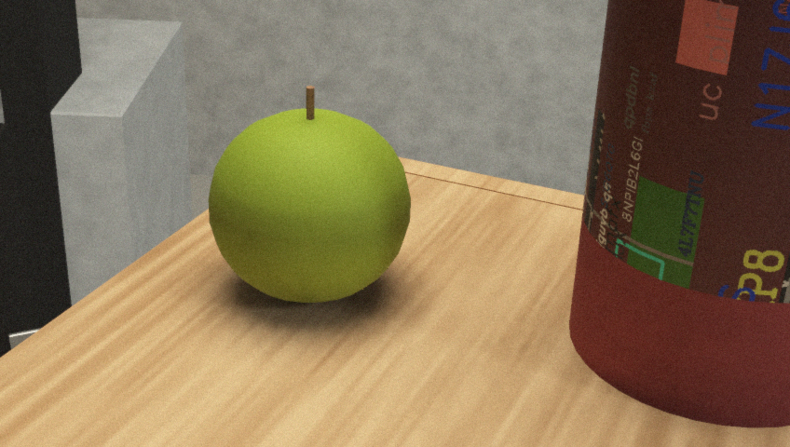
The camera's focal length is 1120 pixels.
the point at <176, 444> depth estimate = 294 mm
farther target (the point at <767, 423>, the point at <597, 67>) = the point at <597, 67>
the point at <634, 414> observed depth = 313 mm
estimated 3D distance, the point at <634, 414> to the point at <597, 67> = 2911 mm
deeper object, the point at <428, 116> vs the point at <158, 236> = the point at <428, 116>
